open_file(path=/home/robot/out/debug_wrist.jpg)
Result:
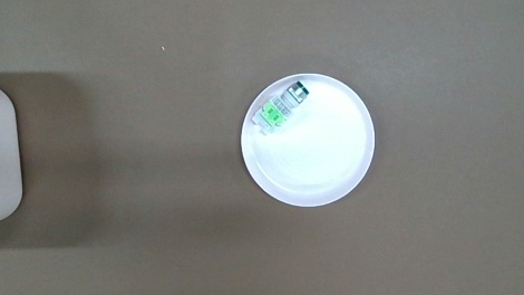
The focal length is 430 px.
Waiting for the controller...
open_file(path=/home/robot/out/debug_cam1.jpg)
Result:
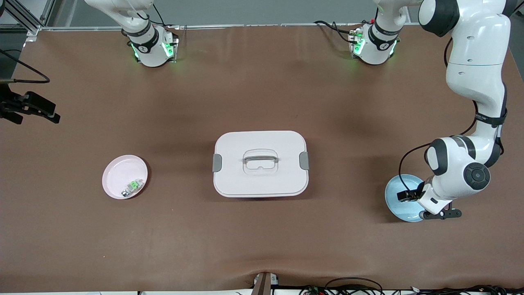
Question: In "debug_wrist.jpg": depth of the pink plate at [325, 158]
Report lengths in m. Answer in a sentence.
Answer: The pink plate at [325, 158] sits about 0.614 m away.

